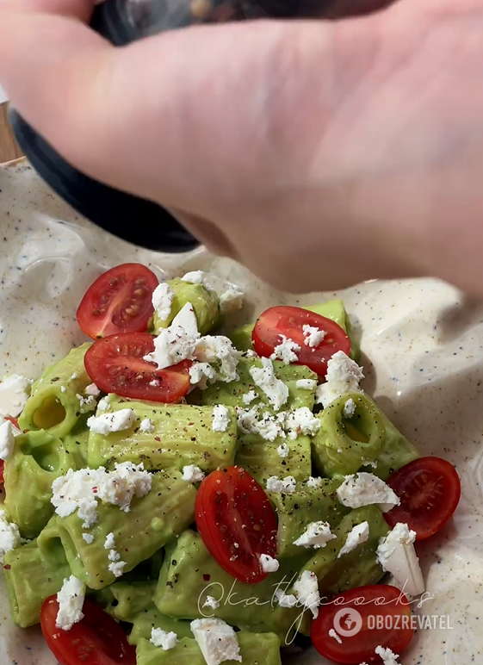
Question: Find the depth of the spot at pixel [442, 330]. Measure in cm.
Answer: Around 29.3 cm

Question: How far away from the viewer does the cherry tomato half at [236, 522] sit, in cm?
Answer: Around 25.0 cm

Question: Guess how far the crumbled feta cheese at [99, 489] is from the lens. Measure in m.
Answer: Around 0.244 m

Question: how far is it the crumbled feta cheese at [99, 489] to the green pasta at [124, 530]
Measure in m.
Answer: Around 0.013 m

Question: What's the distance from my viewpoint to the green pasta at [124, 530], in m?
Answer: Around 0.247 m

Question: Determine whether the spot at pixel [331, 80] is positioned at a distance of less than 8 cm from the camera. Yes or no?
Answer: No

